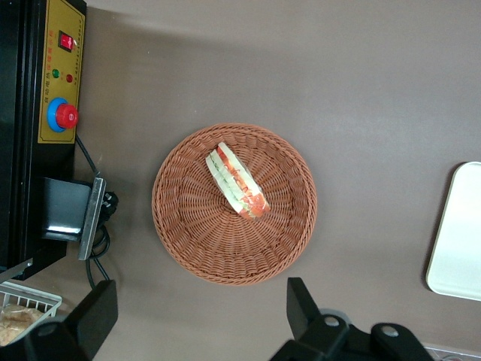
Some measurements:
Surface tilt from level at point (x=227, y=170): 41°
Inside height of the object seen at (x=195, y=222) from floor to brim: 4.6 centimeters
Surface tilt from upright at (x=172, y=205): 32°
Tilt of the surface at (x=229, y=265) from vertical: 37°
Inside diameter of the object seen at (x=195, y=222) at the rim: 27.3 centimeters
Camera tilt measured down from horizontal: 83°
